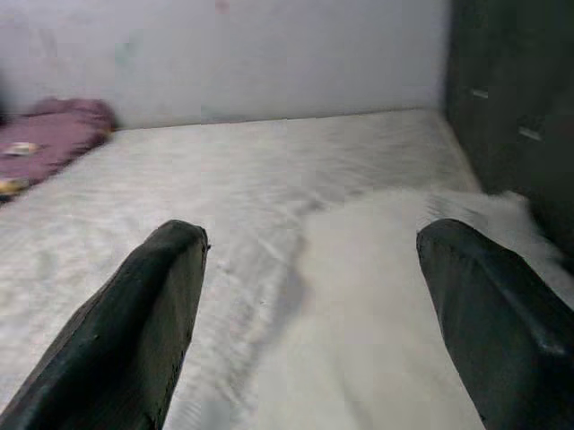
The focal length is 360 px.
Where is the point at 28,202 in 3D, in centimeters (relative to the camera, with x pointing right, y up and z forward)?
(-71.6, 2.5, 101.9)

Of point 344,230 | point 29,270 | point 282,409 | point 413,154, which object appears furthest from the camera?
point 413,154

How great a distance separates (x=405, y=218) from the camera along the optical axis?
433 mm

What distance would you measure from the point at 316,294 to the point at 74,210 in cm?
81.9

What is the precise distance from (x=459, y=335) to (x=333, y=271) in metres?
0.291

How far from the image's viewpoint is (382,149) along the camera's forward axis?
3.270ft

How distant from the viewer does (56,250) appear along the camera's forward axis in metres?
0.787

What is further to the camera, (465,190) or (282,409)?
(465,190)

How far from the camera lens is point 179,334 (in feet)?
0.269

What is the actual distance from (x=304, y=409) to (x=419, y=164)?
74.9cm

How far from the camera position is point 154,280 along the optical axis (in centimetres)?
6.9

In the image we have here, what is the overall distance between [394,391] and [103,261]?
2.089 ft

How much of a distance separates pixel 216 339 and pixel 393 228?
294 mm

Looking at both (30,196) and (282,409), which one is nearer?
(282,409)

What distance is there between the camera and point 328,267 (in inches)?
14.92

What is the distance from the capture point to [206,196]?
0.898 meters

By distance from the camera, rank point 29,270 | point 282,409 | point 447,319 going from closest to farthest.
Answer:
1. point 447,319
2. point 282,409
3. point 29,270

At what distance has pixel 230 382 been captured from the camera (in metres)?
0.463

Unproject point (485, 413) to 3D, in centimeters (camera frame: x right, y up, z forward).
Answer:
(4.0, -4.1, 7.5)

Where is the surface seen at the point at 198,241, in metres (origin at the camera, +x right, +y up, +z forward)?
(-0.023, -0.008, 0.096)

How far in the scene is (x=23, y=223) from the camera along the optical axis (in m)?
0.917

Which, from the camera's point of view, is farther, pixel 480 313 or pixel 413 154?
pixel 413 154

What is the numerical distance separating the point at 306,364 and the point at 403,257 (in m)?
0.150
